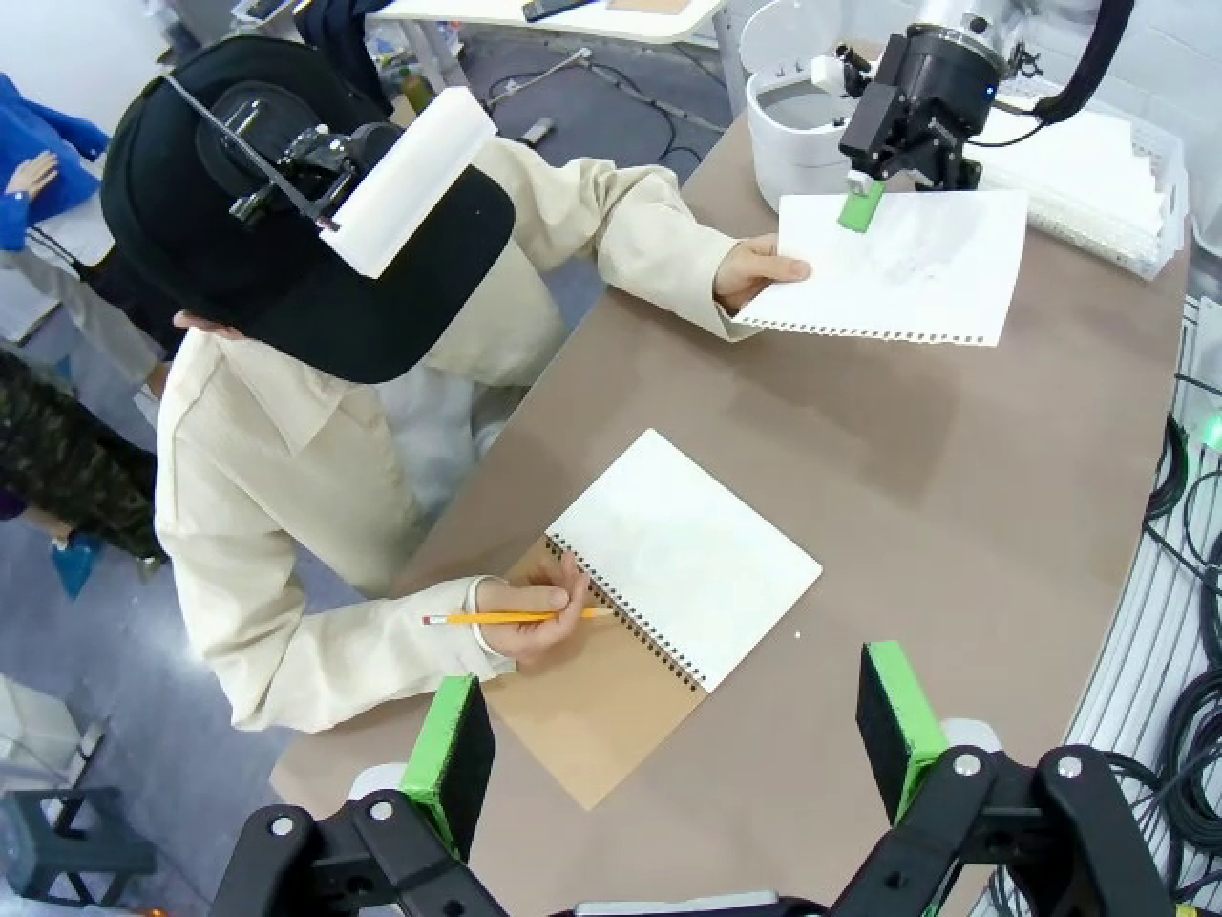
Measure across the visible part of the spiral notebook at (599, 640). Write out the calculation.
Physical size ~ 28.0 cm
Edge pixels: (512, 728), (739, 501)
Apparent size = sqrt((739 - 512)**2 + (728 - 501)**2) = 321 px
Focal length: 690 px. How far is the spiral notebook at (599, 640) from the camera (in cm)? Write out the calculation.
Depth = focal length * physical size / apparent size = 690 * 28.0 / 321 = 60.2 cm
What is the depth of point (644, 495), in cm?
62.2
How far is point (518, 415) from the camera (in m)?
0.689
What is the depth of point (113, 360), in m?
1.797
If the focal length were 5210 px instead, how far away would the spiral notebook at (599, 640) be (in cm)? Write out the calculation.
Depth = focal length * physical size / apparent size = 5210 * 28.0 / 321 = 454.5 cm
